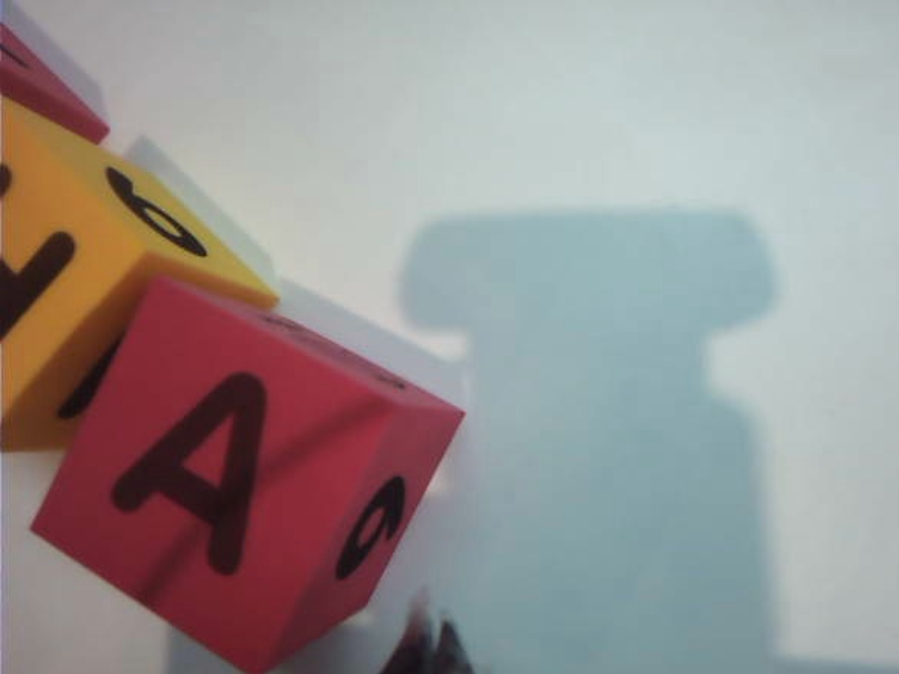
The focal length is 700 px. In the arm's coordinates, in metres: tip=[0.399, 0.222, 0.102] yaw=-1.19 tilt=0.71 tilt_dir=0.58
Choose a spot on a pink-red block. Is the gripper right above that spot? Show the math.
Pink-red block: at (247, 472)
Spot straight below the gripper: (510, 572)
Error right in the picture ~ -0.035 m
Error up in the picture ~ 0.022 m
Picture right, in the arm's axes = (cos(yaw), sin(yaw)) = (cos(-1.19), sin(-1.19)) = (0.372, -0.928)
Picture up, in the arm's axes = (-sin(yaw), cos(yaw)) = (0.928, 0.372)
Move = error right * picture right + error up * picture up = -0.035 * (0.372, -0.928) + 0.022 * (0.928, 0.372) = (0.007, 0.041) m
Goal = tip + move = (0.399, 0.222) + (0.007, 0.041) = (0.406, 0.263) m
Length of the move = sqrt(0.007**2 + 0.041**2) = 0.042 m
Lined up (within 0.02 m)? 0.042 >= 0.02, so no
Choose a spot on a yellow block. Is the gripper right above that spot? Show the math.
Yellow block: at (94, 226)
Spot straight below the gripper: (510, 572)
Error right in the picture ~ -0.068 m
Error up in the picture ~ 0.065 m
Picture right, in the arm's axes = (cos(yaw), sin(yaw)) = (cos(-1.19), sin(-1.19)) = (0.372, -0.928)
Picture up, in the arm's axes = (-sin(yaw), cos(yaw)) = (0.928, 0.372)
Move = error right * picture right + error up * picture up = -0.068 * (0.372, -0.928) + 0.065 * (0.928, 0.372) = (0.035, 0.087) m
Goal = tip + move = (0.399, 0.222) + (0.035, 0.087) = (0.434, 0.309) m
Length of the move = sqrt(0.035**2 + 0.087**2) = 0.094 m
Lined up (within 0.02 m)? 0.094 >= 0.02, so no
